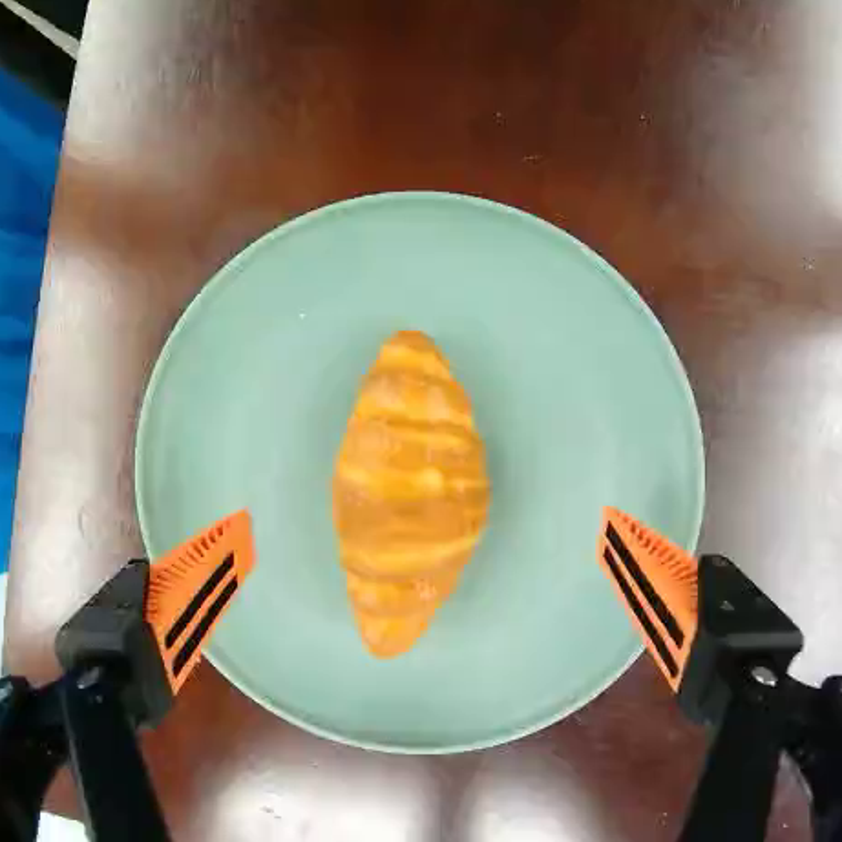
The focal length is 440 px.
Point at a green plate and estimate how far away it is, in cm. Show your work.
Pixel: (565, 362)
Edge pixels: (286, 717), (545, 224)
Size in pixels = √((545 - 286)² + (717 - 224)²) = 557 px
Real size ≈ 25.7 cm
Depth = focal length · real size / size in pixels = 440 · 25.7 / 557 = 20.3 cm
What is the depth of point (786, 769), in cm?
22.0
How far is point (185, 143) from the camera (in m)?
0.207
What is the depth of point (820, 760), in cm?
10.0
